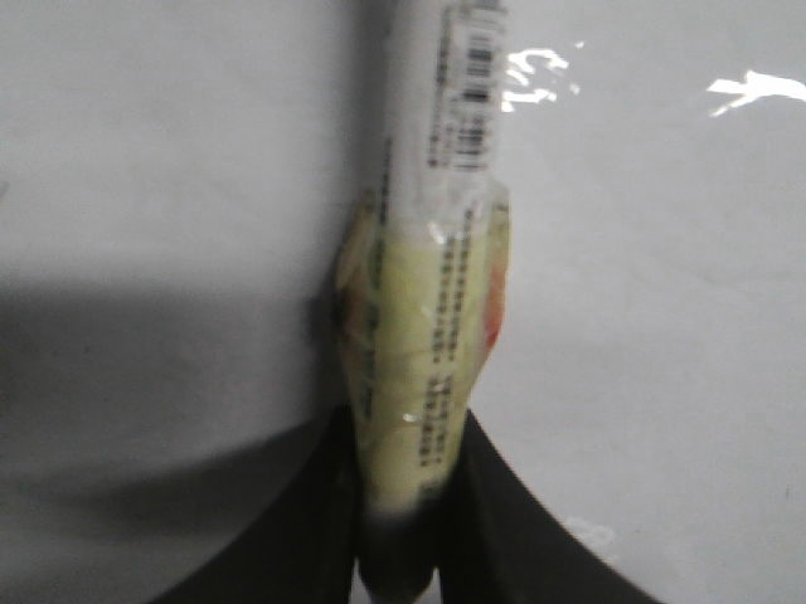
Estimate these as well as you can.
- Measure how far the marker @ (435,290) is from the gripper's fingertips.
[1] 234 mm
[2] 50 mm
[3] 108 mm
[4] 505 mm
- [2] 50 mm
